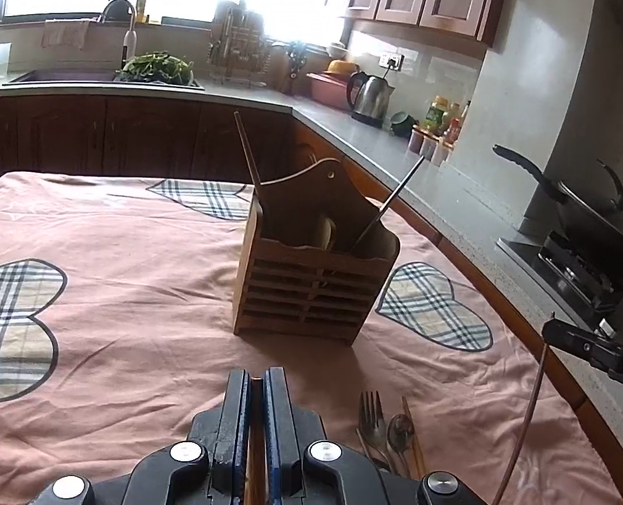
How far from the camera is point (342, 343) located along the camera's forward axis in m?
0.429

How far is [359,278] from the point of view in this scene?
0.386m

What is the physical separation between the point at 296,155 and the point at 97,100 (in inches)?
30.40

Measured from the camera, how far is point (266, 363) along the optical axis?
368mm

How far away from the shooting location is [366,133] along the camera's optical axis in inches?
54.78

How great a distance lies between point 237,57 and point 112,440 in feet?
5.685

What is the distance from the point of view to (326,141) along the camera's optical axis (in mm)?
1227

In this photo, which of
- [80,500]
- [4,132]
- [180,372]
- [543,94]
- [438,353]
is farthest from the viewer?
[4,132]

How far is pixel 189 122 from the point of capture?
133.0 cm

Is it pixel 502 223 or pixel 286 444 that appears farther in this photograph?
pixel 502 223

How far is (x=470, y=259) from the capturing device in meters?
0.701

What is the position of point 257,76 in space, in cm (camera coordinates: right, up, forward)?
(-23.3, 85.4, 169.2)

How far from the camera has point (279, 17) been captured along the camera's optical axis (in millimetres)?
1884

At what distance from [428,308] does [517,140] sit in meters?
0.687

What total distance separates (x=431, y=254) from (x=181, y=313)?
488mm

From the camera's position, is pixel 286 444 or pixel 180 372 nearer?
pixel 286 444

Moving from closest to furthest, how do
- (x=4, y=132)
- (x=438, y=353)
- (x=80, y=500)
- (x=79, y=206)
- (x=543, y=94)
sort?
(x=80, y=500)
(x=438, y=353)
(x=79, y=206)
(x=543, y=94)
(x=4, y=132)

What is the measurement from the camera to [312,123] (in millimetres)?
1305

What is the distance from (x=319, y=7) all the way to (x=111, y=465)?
7.183 ft

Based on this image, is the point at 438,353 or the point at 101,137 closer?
the point at 438,353

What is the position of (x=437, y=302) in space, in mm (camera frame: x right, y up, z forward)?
(197, -73, 565)

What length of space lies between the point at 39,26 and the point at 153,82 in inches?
31.12

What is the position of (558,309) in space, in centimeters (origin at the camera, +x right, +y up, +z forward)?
(45.4, -9.0, 58.1)
